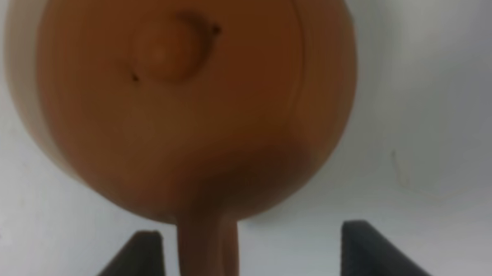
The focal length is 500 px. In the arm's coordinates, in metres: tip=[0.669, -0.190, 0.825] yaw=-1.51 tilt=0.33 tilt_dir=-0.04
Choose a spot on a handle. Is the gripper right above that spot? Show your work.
Handle: pixel (208, 254)
Where the gripper would land: (235, 230)
Offset right in the picture ~ -0.007 m
Offset up in the picture ~ -0.006 m
Picture right, in the arm's axes = (cos(yaw), sin(yaw)) = (cos(-1.51), sin(-1.51)) = (0.061, -0.998)
Picture up, in the arm's axes = (-sin(yaw), cos(yaw)) = (0.998, 0.061)
Move = offset right * picture right + offset up * picture up = -0.007 * (0.061, -0.998) + (-0.006) * (0.998, 0.061) = (-0.006, 0.007) m
Goal = tip + move = (0.669, -0.190) + (-0.006, 0.007) = (0.663, -0.183) m
Distance to move = sqrt((-0.006)**2 + 0.007**2) = 0.009 m
Lined up (within 0.02 m)? 0.009 < 0.02, so yes
